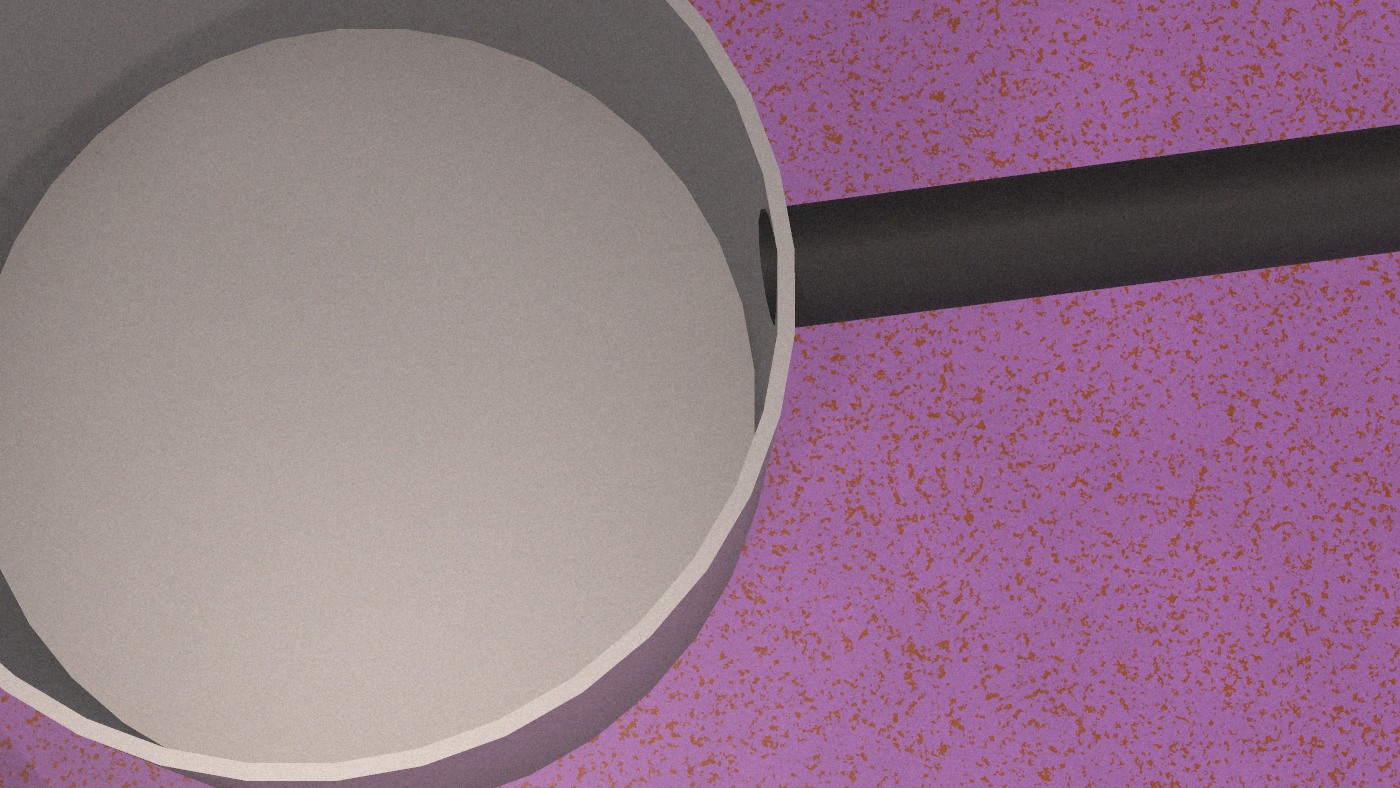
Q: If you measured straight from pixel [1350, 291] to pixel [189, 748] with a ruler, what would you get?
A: 9.9 inches
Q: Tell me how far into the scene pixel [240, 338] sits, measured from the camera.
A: 24.6 inches
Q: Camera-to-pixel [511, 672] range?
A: 24.1 inches
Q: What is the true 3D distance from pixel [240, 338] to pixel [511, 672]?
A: 3.5 inches
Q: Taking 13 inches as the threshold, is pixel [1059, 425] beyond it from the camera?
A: Yes
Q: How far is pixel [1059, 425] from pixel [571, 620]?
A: 4.2 inches
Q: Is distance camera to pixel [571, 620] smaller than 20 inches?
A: No
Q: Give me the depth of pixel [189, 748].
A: 23.9 inches
